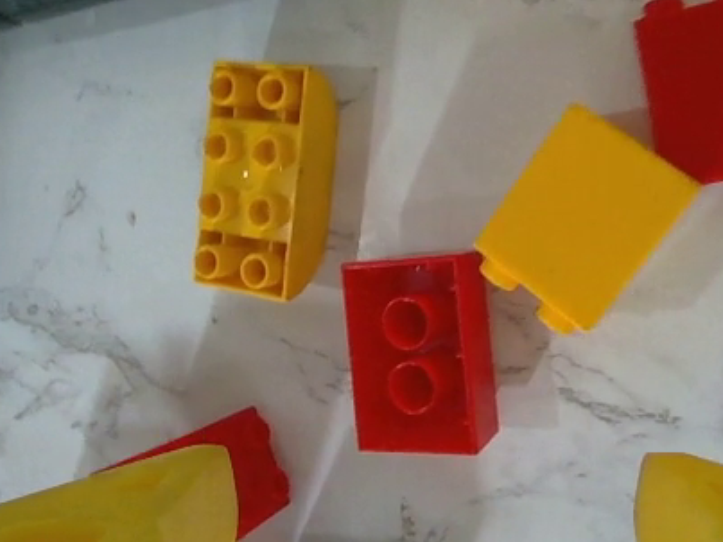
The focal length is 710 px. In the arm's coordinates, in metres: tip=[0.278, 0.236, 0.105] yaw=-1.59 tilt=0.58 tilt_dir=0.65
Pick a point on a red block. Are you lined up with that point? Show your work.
Red block: at (722, 60)
Spot straight below the gripper: (577, 361)
Error right in the picture ~ 0.035 m
Error up in the picture ~ 0.070 m
Picture right, in the arm's axes = (cos(yaw), sin(yaw)) = (cos(-1.59), sin(-1.59)) = (-0.019, -1.000)
Picture up, in the arm's axes = (-sin(yaw), cos(yaw)) = (1.000, -0.019)
Move = error right * picture right + error up * picture up = 0.035 * (-0.019, -1.000) + 0.070 * (1.000, -0.019) = (0.069, -0.036) m
Goal = tip + move = (0.278, 0.236) + (0.069, -0.036) = (0.347, 0.200) m
Distance to move = sqrt(0.069**2 + (-0.036)**2) = 0.078 m
Lined up (within 0.02 m)? 0.078 >= 0.02, so no
